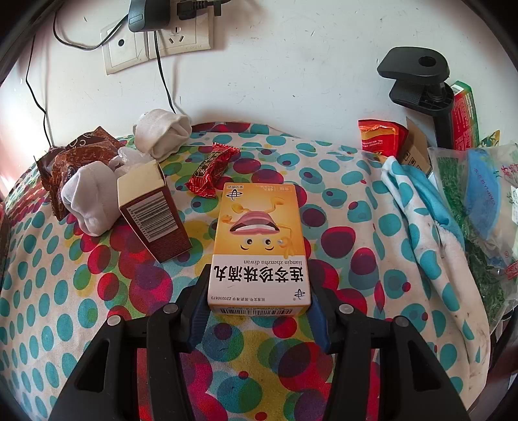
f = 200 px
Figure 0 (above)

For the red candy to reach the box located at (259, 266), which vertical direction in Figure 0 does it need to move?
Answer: down
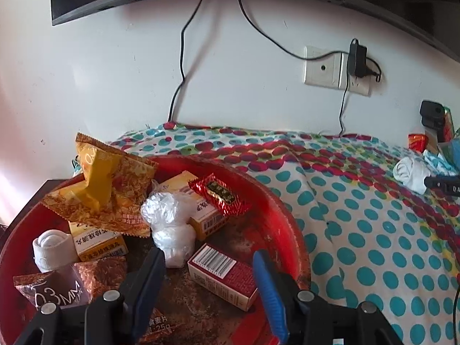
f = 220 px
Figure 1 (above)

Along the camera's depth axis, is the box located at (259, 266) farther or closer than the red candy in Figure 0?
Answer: closer
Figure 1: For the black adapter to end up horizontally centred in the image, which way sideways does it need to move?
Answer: left
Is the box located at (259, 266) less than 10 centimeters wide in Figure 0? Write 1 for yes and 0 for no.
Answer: 1
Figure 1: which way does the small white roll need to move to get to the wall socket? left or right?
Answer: right
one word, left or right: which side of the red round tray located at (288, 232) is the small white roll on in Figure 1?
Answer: left
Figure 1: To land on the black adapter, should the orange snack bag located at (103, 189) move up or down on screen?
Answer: up
